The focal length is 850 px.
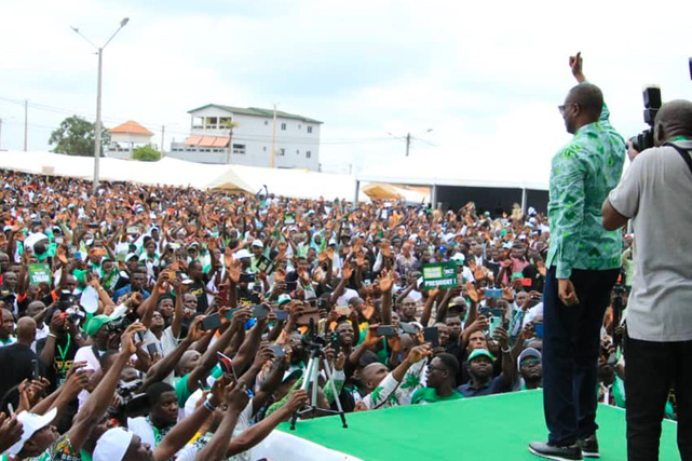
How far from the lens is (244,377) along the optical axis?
15.3 ft

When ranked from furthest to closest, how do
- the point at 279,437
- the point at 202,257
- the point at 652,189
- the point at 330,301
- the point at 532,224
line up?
the point at 532,224
the point at 202,257
the point at 330,301
the point at 279,437
the point at 652,189

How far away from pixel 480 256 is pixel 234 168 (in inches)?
888

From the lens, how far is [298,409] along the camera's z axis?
4.50 metres

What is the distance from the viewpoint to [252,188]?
36.4 metres

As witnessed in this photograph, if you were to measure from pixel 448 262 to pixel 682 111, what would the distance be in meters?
6.17

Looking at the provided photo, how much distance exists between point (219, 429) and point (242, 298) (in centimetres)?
627

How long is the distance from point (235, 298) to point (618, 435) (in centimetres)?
533

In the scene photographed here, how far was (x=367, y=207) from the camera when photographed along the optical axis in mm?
29816

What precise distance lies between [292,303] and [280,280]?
15.8 feet

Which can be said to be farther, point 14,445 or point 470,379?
point 470,379

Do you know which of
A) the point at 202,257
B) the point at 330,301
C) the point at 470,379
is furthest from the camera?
the point at 202,257

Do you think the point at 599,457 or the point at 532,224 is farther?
the point at 532,224

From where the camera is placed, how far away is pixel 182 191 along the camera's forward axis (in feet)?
129

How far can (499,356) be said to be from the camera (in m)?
7.38

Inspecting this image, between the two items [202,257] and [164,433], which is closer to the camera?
[164,433]

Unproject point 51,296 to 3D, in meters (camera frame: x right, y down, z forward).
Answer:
(-3.54, 0.79, 10.20)

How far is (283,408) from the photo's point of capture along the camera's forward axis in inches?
164

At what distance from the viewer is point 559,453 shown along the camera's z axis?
3842 mm

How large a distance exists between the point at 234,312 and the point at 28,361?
80.1 inches

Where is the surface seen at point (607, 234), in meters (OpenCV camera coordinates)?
(1.13, 0.02, 3.67)

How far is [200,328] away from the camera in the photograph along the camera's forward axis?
625 cm

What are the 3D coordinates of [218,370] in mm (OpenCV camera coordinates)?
(-929, 1022, 6212)
